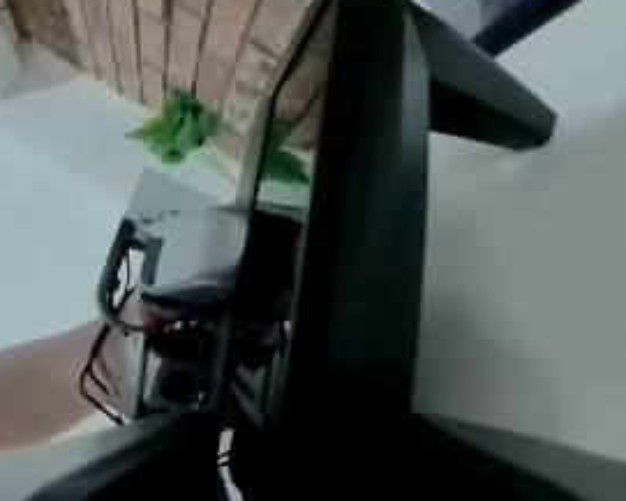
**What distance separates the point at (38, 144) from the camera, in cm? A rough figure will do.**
approx. 60 centimetres

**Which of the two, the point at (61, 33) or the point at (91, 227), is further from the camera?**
the point at (91, 227)

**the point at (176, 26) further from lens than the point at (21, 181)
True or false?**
false

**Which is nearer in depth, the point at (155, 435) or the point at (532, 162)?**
the point at (155, 435)

